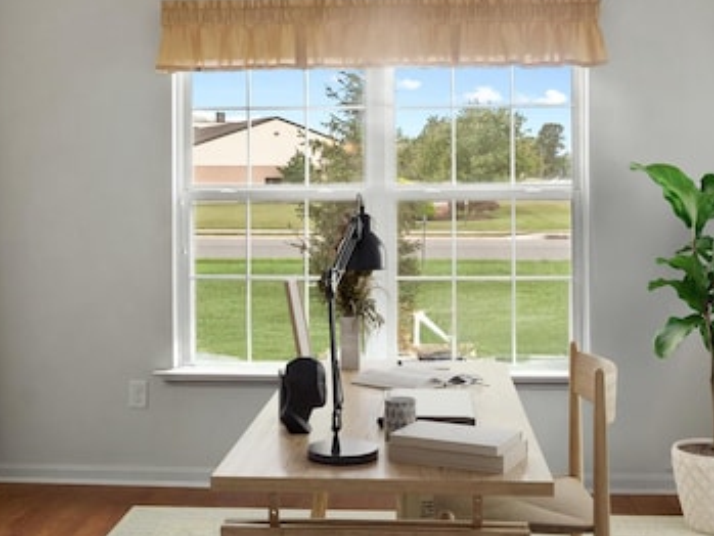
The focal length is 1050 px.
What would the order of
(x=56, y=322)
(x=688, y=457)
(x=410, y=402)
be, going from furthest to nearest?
(x=56, y=322)
(x=688, y=457)
(x=410, y=402)

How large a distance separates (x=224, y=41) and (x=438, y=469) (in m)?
2.83

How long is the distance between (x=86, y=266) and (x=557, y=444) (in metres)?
2.37

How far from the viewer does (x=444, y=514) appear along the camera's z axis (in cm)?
302

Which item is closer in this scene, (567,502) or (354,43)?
(567,502)

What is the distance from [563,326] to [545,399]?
36cm

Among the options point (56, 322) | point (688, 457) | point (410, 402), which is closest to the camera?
point (410, 402)

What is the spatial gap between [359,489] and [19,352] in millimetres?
3097

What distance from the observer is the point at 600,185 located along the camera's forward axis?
482cm

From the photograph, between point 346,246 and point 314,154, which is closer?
point 346,246

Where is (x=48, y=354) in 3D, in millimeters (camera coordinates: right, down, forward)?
(-1474, 413, 5048)

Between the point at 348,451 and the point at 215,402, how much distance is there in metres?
2.49

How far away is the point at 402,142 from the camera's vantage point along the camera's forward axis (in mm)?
4960

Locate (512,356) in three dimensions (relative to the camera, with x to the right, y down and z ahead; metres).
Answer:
(0.74, 0.42, 5.00)

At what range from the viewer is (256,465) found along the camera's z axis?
2.56 m

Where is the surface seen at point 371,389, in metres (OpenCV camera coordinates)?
(0.05, 0.40, 3.48)

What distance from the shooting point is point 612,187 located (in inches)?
189

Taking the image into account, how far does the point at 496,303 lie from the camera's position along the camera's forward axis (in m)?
4.96

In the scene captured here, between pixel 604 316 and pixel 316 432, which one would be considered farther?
pixel 604 316

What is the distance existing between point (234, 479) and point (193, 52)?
9.17ft

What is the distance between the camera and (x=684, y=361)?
15.9 feet

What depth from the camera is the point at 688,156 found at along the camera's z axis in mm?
4782

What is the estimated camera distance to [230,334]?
511cm
